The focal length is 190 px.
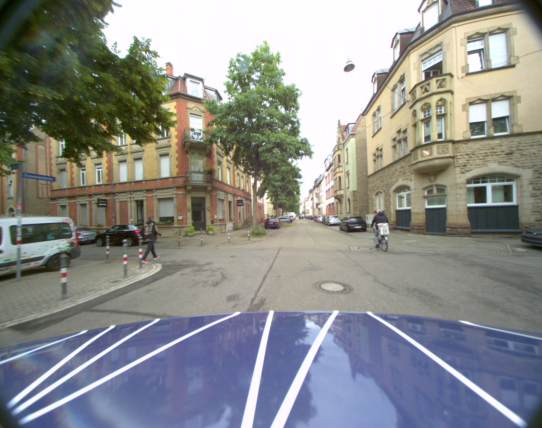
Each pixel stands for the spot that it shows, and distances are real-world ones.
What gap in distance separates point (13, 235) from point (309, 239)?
12443 mm

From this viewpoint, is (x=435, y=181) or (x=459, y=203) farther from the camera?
(x=435, y=181)

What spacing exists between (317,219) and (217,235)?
2559 centimetres

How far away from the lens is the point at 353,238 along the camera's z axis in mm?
13333

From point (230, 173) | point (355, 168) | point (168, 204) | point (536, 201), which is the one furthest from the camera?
point (355, 168)

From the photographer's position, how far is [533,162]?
967 centimetres

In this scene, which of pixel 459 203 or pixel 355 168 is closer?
pixel 459 203

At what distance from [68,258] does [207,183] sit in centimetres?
1136

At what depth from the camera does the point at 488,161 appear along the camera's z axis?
401 inches

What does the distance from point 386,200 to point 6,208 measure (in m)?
42.7

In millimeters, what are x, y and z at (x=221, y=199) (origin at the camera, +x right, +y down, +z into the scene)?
(-5115, -1630, 19093)

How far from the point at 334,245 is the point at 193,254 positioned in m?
7.39

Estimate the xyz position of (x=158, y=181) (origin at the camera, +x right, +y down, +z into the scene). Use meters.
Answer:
(-9.77, -3.03, 16.43)

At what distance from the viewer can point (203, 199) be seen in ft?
56.1

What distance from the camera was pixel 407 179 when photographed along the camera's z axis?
1292 centimetres

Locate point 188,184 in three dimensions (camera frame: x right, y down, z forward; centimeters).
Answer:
(-698, -267, 1586)

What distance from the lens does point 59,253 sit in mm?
6105

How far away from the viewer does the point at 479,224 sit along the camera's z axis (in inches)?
412

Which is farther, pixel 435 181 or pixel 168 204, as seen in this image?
pixel 168 204

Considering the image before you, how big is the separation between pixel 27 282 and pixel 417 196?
58.9ft

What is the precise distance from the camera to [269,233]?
18929 mm

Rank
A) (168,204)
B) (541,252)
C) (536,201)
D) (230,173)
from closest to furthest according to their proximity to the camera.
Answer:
(541,252) < (536,201) < (168,204) < (230,173)

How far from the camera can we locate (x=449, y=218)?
10931 mm
